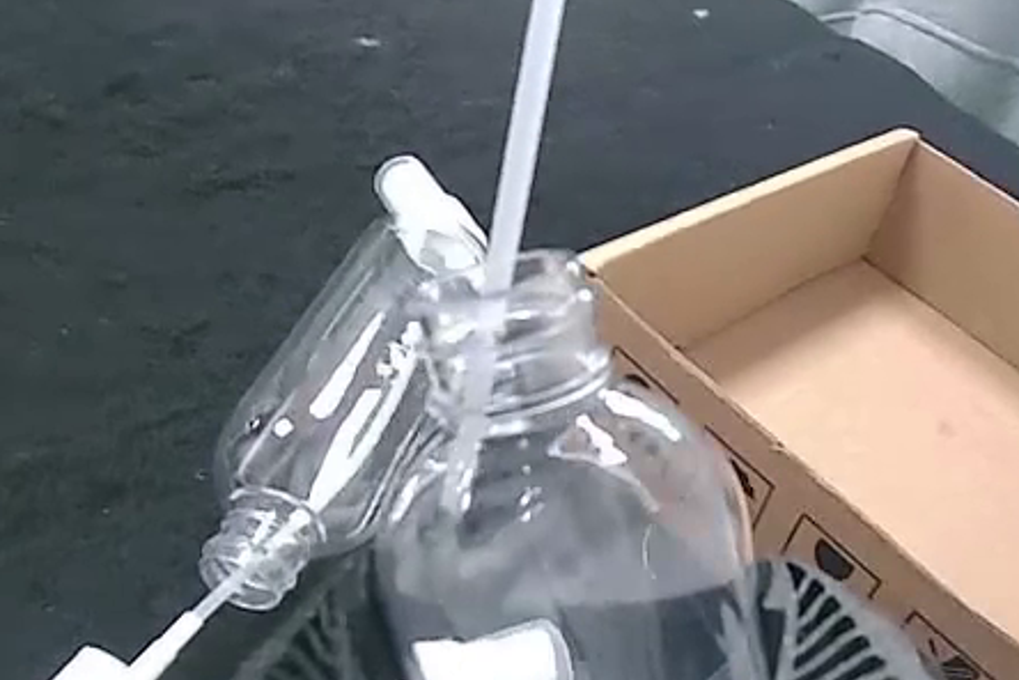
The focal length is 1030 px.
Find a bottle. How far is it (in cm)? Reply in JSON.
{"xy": [590, 538], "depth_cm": 11.0}
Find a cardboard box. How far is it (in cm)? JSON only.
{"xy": [969, 419], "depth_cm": 34.0}
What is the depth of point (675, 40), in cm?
48.5
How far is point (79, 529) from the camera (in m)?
0.24
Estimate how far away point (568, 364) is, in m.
0.11
